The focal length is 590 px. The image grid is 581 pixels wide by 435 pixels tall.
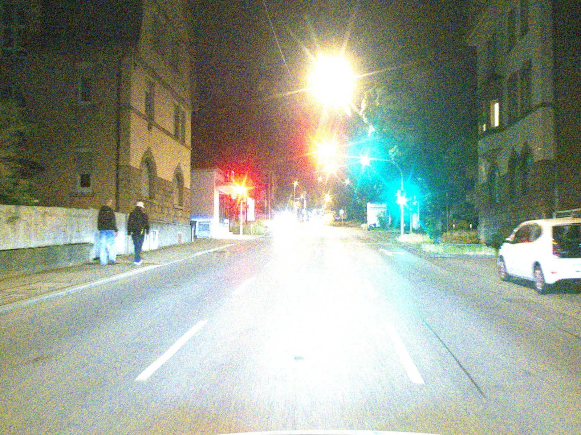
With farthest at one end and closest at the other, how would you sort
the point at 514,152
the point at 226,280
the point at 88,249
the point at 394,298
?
the point at 514,152
the point at 88,249
the point at 226,280
the point at 394,298

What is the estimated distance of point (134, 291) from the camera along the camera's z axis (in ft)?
39.9

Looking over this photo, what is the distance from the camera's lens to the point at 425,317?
911 cm

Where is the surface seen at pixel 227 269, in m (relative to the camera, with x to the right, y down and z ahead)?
(-1.81, 1.44, 16.90)

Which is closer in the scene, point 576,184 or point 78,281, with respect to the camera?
point 78,281

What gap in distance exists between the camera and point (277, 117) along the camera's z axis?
51.0 meters

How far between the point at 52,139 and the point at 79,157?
3.73ft

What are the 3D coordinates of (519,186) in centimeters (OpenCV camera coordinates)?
(967, -125, 2453)

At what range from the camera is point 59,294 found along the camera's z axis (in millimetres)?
10896

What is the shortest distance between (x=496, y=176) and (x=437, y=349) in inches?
894

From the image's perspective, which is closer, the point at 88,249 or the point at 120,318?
the point at 120,318

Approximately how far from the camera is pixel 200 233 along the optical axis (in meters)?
37.1

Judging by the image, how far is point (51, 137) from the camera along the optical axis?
21.5 m

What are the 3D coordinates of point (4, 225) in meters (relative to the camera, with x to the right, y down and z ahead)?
(-6.23, 0.17, 12.93)

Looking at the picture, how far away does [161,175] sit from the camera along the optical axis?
25101 mm

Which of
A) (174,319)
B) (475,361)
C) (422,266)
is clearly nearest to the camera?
(475,361)

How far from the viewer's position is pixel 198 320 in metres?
8.78

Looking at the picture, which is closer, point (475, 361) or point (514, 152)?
point (475, 361)

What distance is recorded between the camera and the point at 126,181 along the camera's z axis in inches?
837

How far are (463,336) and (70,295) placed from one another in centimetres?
730

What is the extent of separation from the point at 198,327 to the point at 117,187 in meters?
14.2

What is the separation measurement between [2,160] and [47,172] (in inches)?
386

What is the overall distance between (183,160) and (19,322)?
20484 millimetres
